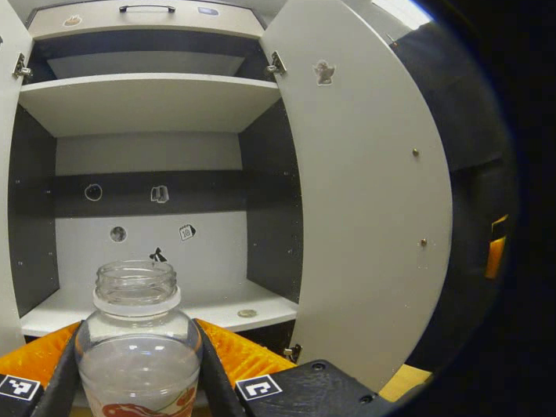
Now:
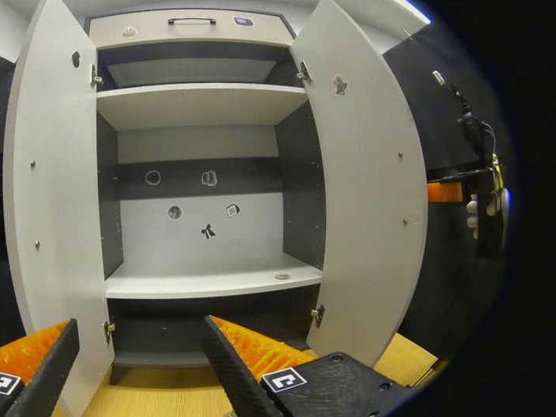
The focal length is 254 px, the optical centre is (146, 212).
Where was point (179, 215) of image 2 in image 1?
[123, 238]
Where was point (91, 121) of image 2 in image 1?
[7, 117]
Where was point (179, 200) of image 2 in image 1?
[124, 219]
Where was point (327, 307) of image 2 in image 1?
[304, 346]
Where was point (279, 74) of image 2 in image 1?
[247, 70]
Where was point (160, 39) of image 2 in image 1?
[106, 26]
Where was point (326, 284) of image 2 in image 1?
[303, 319]
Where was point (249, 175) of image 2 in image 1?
[207, 191]
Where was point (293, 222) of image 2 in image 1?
[259, 245]
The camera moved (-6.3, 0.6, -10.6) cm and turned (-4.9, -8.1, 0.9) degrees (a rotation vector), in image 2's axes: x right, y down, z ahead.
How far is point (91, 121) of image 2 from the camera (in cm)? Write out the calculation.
In image 1: (7, 117)
Lens distortion: too large to triangulate
Depth ≈ 42.0 cm
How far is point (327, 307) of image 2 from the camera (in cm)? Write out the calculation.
In image 1: (304, 346)
Lens distortion: too large to triangulate
Depth ≈ 37.9 cm
